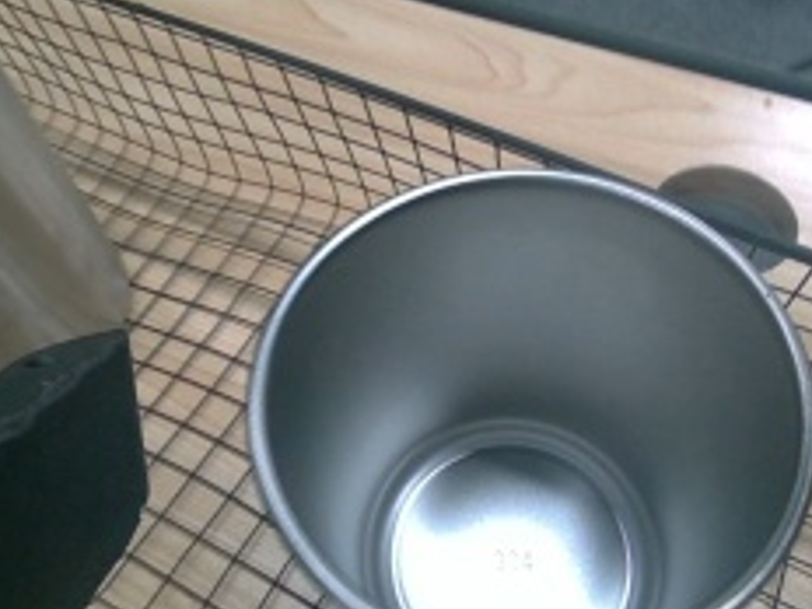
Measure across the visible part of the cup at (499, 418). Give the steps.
Physical span ~ 8.3 cm
Edges: (290, 288), (762, 583)
Apparent span = sqrt((762 - 290)**2 + (583 - 288)**2) = 557 px
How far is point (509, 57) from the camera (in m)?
0.319
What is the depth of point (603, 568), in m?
0.163
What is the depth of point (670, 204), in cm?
13.6
